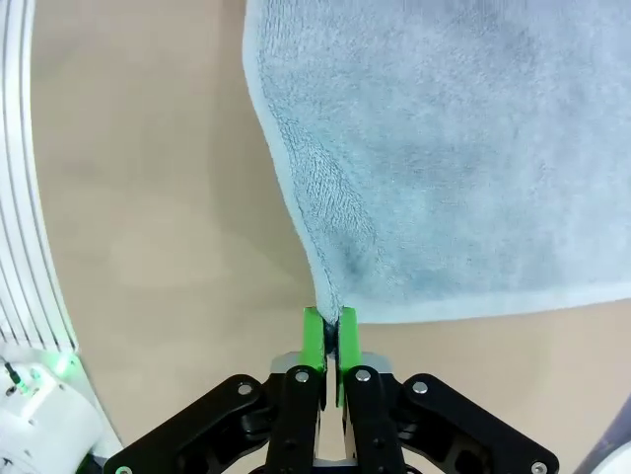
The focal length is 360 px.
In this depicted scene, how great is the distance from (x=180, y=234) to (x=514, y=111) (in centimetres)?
20.0

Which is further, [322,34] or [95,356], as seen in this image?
[95,356]

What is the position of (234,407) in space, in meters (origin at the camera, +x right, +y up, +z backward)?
(-0.025, -0.048, -0.099)

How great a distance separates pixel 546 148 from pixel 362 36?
0.13m

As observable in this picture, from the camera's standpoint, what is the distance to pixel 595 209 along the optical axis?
0.644 ft

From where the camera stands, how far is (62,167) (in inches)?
6.62

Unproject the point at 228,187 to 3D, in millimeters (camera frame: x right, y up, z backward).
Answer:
(-47, 31, -181)

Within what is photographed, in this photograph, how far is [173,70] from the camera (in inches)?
6.09

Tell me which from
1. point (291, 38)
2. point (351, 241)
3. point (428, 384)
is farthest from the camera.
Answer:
point (351, 241)

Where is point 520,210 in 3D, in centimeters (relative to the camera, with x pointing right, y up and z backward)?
(12.4, 2.2, -19.4)

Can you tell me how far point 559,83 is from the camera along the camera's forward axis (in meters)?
0.16

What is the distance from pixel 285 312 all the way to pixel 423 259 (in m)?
0.09

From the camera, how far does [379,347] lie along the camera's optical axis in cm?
22.6

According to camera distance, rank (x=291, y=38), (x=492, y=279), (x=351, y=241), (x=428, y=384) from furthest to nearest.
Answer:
1. (x=492, y=279)
2. (x=351, y=241)
3. (x=291, y=38)
4. (x=428, y=384)

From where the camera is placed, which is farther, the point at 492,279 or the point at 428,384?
the point at 492,279

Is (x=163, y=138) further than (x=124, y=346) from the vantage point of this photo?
No

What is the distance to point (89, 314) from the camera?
0.677 ft

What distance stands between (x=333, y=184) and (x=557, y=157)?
0.14m

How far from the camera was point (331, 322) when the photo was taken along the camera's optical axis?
150mm

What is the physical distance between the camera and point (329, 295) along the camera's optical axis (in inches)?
5.95

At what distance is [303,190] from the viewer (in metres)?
0.17

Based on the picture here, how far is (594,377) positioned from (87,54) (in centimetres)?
49.2

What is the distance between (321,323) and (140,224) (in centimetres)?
11.8
